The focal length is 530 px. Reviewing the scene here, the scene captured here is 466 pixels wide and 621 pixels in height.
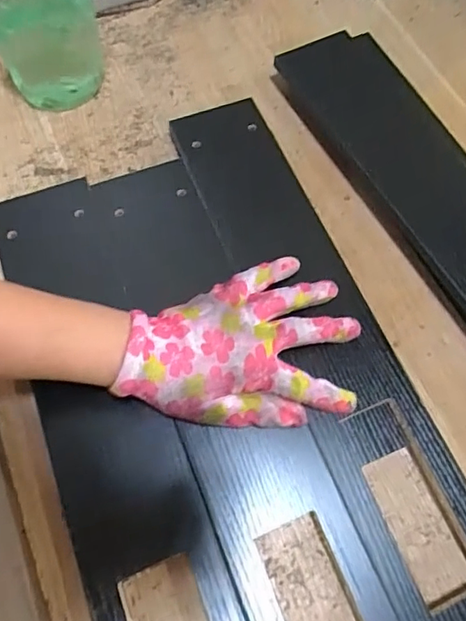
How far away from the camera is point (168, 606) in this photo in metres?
0.369

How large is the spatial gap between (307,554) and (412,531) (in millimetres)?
78

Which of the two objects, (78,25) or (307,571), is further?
(78,25)

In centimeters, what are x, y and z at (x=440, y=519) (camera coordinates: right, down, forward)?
(15.0, 14.9, 39.1)

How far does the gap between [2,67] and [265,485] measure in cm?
46.3

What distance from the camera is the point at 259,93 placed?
0.531 m

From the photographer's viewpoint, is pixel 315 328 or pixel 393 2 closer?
pixel 315 328

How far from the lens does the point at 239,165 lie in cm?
47.3

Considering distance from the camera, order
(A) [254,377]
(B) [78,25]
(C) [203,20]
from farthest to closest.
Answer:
(C) [203,20]
(B) [78,25]
(A) [254,377]

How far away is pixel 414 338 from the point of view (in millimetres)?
437

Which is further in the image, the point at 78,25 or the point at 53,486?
the point at 78,25

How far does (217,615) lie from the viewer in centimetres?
34.7

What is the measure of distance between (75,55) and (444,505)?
494 mm

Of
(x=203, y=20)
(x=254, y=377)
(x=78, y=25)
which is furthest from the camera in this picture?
(x=203, y=20)

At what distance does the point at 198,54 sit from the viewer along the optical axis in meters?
0.538

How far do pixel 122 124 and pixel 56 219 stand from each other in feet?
0.412

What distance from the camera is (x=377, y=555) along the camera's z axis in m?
0.362

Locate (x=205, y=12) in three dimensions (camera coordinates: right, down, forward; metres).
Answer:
(-0.031, -0.329, 0.553)

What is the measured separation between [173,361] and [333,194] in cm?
23.2

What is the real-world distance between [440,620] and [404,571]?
0.108 feet

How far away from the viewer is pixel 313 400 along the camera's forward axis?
0.383m

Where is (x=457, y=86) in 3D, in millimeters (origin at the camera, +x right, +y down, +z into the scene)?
(236, -235, 529)

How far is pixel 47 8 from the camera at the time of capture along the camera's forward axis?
425 millimetres
